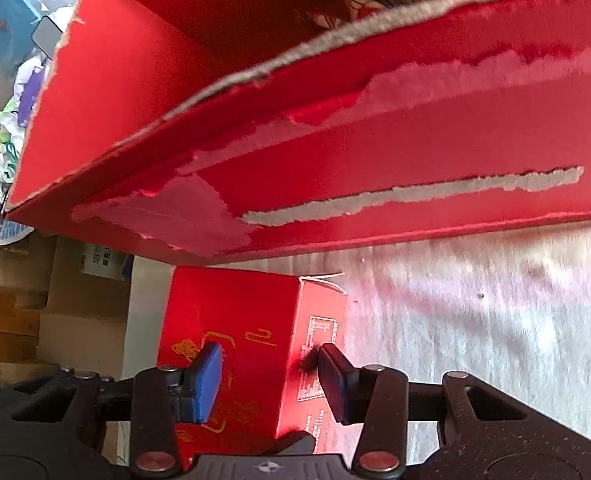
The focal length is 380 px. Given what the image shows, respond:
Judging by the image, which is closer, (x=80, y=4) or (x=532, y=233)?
(x=532, y=233)

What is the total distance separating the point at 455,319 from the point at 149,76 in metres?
0.245

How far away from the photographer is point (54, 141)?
17.3 cm

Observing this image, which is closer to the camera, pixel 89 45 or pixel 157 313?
pixel 89 45

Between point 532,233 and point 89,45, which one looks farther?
point 89,45

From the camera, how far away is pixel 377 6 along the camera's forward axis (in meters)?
0.163

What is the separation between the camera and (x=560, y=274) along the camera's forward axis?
0.450 feet

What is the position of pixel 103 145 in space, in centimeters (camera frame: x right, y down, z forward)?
(-11.3, -5.8, 20.2)

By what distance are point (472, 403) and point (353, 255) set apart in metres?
0.122

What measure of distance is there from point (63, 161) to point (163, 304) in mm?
130

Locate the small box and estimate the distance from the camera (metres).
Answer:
(238, 314), 0.146 metres

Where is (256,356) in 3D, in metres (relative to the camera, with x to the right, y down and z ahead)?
(-0.014, 0.043, 0.137)

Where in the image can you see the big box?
(371, 130)

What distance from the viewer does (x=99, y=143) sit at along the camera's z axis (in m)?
0.200

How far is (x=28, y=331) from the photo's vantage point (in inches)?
70.88

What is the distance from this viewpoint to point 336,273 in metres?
0.197

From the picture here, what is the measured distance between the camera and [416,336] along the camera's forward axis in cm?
16.8

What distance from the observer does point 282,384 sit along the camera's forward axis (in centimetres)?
12.8

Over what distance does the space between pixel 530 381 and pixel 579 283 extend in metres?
0.048
